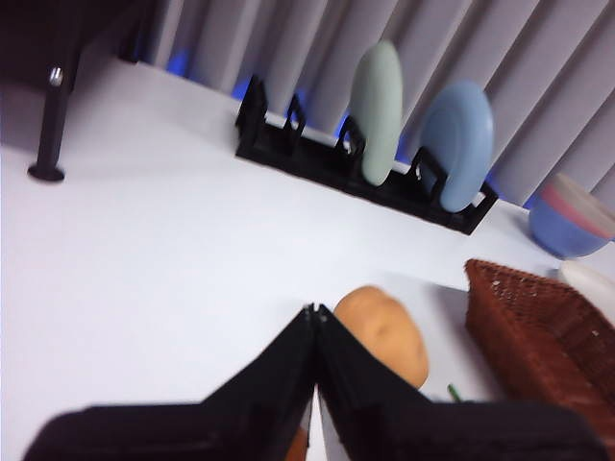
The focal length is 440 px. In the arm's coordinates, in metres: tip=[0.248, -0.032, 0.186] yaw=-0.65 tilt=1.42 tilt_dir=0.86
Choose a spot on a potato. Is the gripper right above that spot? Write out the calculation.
Potato: at (384, 331)
Where the gripper would land: below the picture
Offset right in the picture ≈ 0.100 m
Offset up in the picture ≈ 0.138 m
Picture right, in the arm's axes = (cos(yaw), sin(yaw)) = (cos(-0.65), sin(-0.65)) = (0.796, -0.605)
Picture up, in the arm's axes = (-sin(yaw), cos(yaw)) = (0.605, 0.796)
Move = offset right * picture right + offset up * picture up = 0.100 * (0.796, -0.605) + 0.138 * (0.605, 0.796) = (0.163, 0.049) m
New position = tip + move = (0.248, -0.032) + (0.163, 0.049) = (0.411, 0.017) m
Length of the move = sqrt(0.163^2 + 0.049^2) = 0.170 m
Lined up (within 0.02 m)? 0.170 >= 0.02, so no
